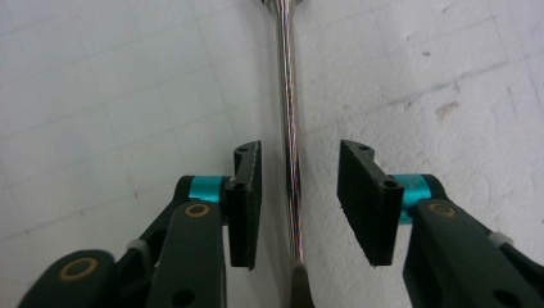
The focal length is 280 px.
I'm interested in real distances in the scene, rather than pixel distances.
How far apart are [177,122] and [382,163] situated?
88mm

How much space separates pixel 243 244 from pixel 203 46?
8.3 centimetres

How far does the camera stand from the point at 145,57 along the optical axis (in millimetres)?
115

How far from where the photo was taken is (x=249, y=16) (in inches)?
4.54

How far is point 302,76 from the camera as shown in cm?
11.6

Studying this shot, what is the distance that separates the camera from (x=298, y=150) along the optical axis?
11.7 centimetres

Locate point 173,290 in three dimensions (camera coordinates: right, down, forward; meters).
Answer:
(-0.017, 0.023, 0.047)

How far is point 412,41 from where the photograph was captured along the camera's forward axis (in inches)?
4.61

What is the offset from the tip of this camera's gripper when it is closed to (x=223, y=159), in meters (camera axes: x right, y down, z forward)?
(-0.029, -0.004, 0.004)

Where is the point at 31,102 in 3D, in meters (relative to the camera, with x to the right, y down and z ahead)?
(-0.099, -0.021, 0.115)

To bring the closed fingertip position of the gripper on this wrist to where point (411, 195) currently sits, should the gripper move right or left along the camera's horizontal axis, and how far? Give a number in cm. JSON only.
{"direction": "right", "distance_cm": 2.9}

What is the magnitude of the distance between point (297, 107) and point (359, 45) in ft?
0.121

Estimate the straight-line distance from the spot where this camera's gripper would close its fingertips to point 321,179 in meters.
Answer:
0.014

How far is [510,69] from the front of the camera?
11.8 centimetres

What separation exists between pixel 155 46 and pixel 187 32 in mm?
15

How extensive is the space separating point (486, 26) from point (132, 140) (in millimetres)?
157

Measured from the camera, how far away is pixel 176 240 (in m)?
0.058

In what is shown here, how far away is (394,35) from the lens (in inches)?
4.60

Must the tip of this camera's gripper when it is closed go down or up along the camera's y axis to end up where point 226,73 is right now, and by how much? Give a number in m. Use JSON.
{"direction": "up", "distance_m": 0.040}

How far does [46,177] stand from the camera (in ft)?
0.379

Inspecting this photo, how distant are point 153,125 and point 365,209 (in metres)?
0.089

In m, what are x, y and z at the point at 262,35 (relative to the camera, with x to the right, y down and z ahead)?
(-0.004, -0.049, 0.116)
